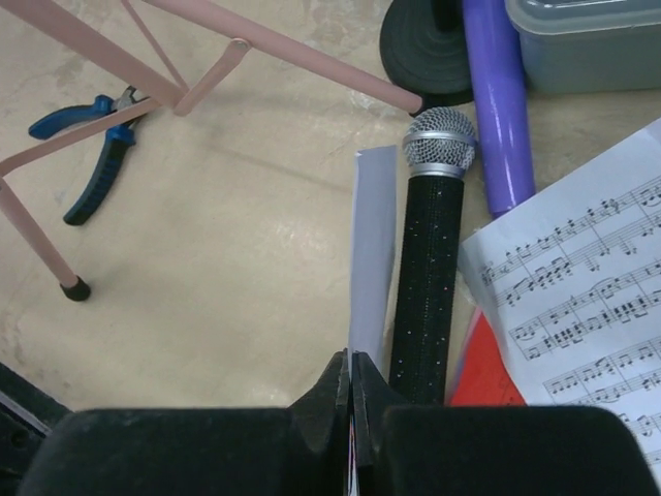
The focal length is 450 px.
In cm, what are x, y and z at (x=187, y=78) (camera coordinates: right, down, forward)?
(-13.5, -16.1, 43.4)

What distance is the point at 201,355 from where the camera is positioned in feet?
1.281

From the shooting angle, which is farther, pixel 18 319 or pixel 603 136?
pixel 18 319

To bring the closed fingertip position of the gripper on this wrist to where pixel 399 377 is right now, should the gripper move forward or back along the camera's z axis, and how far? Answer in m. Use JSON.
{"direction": "forward", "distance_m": 0.153}

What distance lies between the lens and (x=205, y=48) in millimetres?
431

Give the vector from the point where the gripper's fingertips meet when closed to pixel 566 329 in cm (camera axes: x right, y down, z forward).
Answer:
(13.9, 1.2, 12.2)

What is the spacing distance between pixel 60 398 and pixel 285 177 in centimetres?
30.7

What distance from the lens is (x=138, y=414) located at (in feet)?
0.111

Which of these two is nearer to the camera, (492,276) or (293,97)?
(492,276)

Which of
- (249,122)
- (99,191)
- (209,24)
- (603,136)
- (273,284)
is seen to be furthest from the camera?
(99,191)

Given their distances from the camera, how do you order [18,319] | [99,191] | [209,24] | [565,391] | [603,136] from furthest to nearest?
[18,319], [99,191], [603,136], [565,391], [209,24]

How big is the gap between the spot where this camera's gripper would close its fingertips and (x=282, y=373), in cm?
23.0

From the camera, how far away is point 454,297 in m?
0.318

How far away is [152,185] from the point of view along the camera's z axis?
1.421 feet

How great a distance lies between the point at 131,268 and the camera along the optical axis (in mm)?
430

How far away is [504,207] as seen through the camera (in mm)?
283

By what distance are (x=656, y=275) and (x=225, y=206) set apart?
323 mm

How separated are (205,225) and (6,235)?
0.820ft

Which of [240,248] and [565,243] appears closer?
[565,243]

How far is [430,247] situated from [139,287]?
0.277 metres

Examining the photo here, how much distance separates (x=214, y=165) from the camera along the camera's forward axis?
1.347ft

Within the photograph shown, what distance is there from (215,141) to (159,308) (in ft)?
0.522

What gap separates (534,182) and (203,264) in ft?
0.913

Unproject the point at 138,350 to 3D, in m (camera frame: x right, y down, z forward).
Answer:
(-0.173, 0.093, 0.415)

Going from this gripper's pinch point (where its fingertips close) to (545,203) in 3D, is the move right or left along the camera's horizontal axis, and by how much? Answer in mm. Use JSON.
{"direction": "right", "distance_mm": 124}

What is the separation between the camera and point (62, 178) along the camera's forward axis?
1.560ft

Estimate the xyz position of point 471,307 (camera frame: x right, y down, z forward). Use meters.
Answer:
(0.101, 0.042, 0.314)
